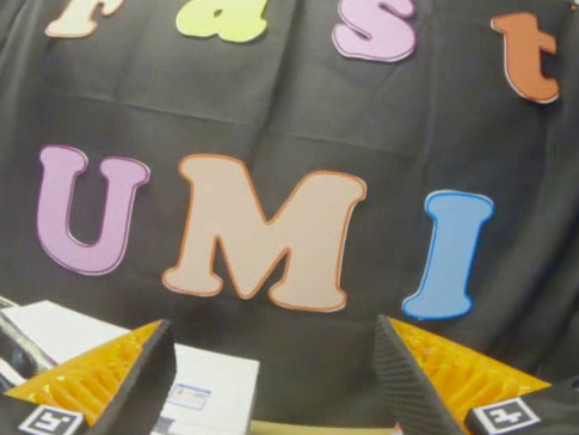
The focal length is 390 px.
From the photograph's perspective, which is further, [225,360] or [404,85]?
[404,85]

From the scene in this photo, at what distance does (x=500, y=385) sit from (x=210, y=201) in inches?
27.95

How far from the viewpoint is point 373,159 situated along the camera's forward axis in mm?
762

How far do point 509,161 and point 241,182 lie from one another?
59.0 cm

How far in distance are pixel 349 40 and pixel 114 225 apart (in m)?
0.698

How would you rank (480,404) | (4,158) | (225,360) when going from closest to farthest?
(480,404) < (225,360) < (4,158)

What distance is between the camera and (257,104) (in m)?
0.767

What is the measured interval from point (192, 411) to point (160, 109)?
2.193 ft

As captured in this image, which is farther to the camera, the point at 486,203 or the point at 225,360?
the point at 486,203

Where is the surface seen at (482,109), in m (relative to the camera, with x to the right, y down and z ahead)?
(0.433, -0.255, 0.742)

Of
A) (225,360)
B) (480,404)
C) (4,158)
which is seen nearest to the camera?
(480,404)

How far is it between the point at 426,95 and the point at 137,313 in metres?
0.819

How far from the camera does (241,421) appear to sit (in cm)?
41.6

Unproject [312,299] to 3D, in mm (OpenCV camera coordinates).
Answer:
(46, 186, 751)

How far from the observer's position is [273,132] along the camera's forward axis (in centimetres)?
77.3

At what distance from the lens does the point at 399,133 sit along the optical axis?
2.499 ft

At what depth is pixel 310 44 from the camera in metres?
0.777

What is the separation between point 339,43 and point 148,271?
0.703 m

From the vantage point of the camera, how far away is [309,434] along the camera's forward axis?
77.3 cm

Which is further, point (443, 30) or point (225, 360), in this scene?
point (443, 30)

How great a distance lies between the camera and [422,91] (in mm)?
759

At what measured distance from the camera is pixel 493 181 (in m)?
0.754

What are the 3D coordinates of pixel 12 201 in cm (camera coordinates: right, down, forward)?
(-65.7, -1.7, 74.4)
